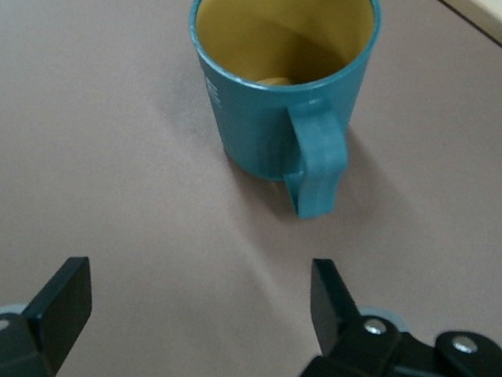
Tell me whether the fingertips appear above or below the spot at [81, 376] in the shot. The fingertips appear above the spot at [81, 376] in the shot.
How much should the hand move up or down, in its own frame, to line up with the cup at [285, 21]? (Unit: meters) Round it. Move the gripper 0.11m up.
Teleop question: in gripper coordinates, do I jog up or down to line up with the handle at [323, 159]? Shift up.
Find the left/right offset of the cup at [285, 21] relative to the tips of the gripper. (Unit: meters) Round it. Just about 0.04m right.
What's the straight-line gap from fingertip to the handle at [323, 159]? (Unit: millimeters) Around 69mm, I'd say.
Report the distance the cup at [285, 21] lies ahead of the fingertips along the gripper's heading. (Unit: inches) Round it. 4in along the approach axis.
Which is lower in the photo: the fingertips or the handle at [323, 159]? In the photo, the fingertips appear lower than the handle at [323, 159].
